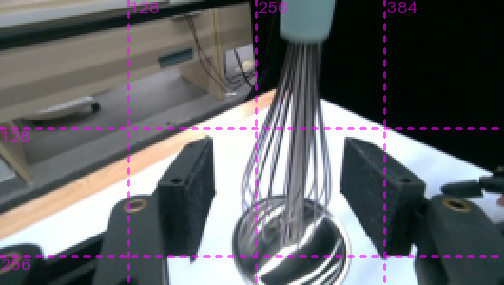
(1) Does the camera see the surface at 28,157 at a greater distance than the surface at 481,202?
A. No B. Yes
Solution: B
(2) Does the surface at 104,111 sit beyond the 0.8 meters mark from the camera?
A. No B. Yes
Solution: B
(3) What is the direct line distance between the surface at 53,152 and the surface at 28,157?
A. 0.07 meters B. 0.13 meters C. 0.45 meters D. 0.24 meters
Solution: B
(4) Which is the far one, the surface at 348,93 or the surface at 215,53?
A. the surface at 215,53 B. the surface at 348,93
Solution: A
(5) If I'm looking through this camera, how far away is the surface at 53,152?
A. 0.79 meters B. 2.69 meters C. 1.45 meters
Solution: C
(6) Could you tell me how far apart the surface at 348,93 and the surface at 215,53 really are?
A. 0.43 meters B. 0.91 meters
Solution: B
